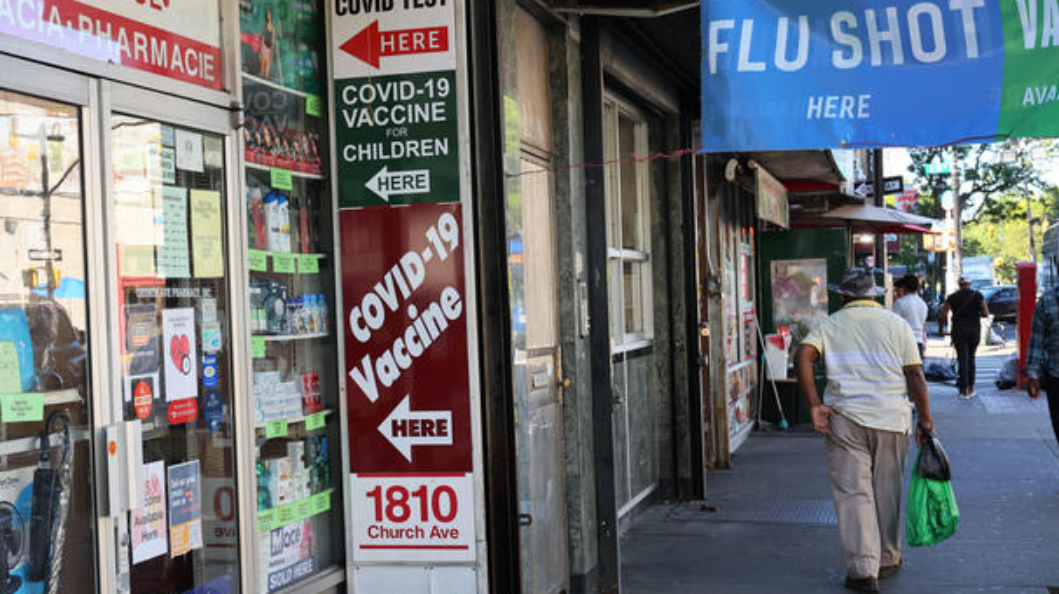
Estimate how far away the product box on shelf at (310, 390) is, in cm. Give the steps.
Opposite edges: (309, 371), (312, 414)
Actual size ≈ 17.5 cm
Apparent size = sqrt((312 - 309)^2 + (414 - 371)^2) = 43 px
Focal length ≈ 1230 px
Depth = focal length * actual size / apparent size = 1230 * 17.5 / 43 = 500.6 cm
